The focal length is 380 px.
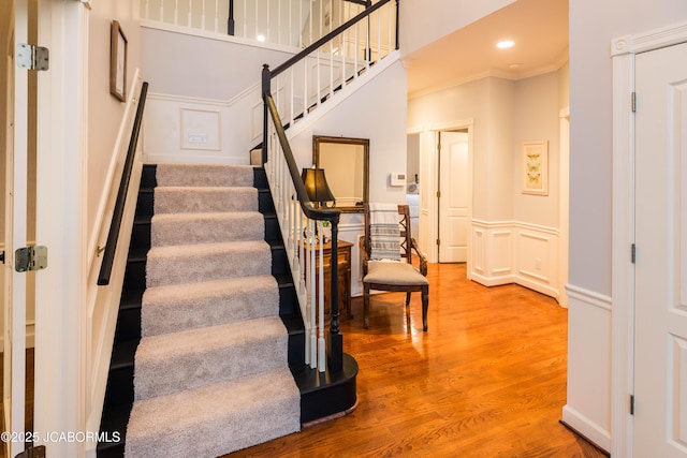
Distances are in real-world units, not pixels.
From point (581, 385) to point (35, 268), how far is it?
262 centimetres

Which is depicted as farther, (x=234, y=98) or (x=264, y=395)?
(x=234, y=98)

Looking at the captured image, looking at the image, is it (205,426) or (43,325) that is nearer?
(43,325)

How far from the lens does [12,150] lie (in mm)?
1512

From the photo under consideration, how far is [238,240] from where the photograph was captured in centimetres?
298

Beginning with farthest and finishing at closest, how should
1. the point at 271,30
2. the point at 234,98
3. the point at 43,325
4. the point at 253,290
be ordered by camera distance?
1. the point at 271,30
2. the point at 234,98
3. the point at 253,290
4. the point at 43,325

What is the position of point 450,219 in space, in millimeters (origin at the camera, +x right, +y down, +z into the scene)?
(1819, -165, 6402)

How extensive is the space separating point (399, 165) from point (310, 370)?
2866 millimetres

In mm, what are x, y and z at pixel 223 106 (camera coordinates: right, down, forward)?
(-1382, -1413, 4340)

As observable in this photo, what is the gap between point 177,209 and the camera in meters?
3.05

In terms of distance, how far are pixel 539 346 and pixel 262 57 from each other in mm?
4245

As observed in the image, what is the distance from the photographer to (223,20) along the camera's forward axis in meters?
6.34

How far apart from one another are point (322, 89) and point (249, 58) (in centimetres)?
92

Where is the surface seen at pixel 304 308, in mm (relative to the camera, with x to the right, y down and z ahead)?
(-258, 523, 2475)

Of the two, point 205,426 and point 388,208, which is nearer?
point 205,426

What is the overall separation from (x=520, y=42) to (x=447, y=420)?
3.60m

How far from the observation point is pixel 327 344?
2477 mm

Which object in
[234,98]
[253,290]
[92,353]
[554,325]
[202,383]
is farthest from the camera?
[234,98]

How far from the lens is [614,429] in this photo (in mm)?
1837

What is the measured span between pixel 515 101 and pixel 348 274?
10.8ft

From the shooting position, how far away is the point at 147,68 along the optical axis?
156 inches

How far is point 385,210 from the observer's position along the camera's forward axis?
13.6ft

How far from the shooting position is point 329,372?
2.25 metres
